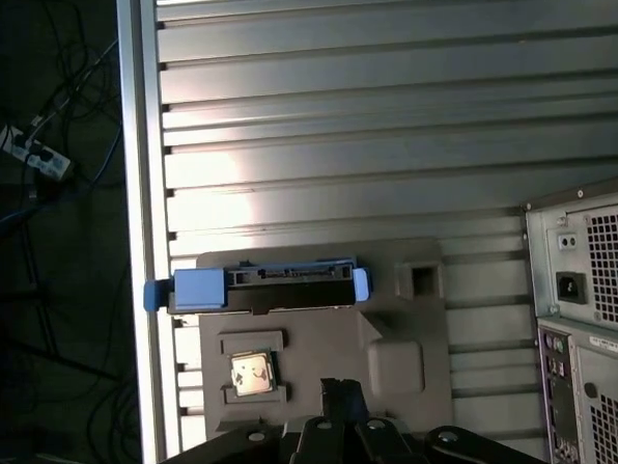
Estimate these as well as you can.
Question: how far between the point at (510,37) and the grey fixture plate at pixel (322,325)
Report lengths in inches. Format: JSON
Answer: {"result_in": 12.5}

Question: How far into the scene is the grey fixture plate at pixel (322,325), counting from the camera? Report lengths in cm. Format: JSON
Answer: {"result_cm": 36.1}

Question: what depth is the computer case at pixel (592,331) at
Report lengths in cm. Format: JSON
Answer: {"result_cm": 28.3}

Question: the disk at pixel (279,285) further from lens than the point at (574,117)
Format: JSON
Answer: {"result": false}

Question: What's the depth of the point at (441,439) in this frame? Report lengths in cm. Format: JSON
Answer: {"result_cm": 10.4}

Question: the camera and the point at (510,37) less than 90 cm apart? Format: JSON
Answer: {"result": true}

